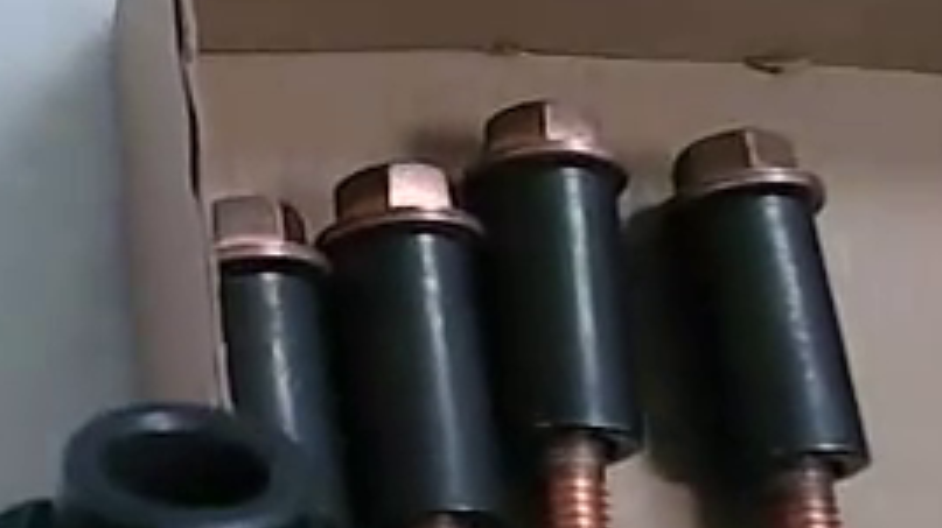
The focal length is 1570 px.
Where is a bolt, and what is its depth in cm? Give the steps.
Position in the image: (747, 201)
Endpoints: (721, 448), (862, 424)
Size in pixels = sqrt((862 - 721)^2 + (448 - 424)^2) = 143 px
Actual size ≈ 1.7 cm
Distance from the camera = focal length * actual size / size in pixels = 1570 * 1.7 / 143 = 18.7 cm
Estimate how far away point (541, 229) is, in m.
0.197
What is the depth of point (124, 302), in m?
0.200
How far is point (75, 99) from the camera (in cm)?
21.1
